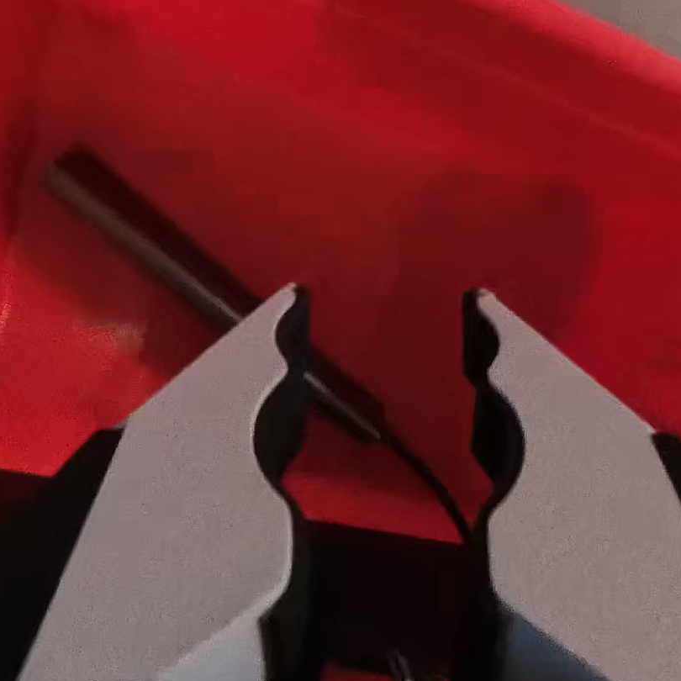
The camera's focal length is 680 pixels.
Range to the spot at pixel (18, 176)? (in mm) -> 196 mm
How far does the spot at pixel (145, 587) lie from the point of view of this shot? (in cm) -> 7.3 cm
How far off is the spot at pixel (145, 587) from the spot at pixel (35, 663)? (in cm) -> 1.2 cm
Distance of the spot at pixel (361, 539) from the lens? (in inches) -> 8.5 in
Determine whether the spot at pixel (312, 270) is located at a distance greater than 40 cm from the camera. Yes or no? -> no
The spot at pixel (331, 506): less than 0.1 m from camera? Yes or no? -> no
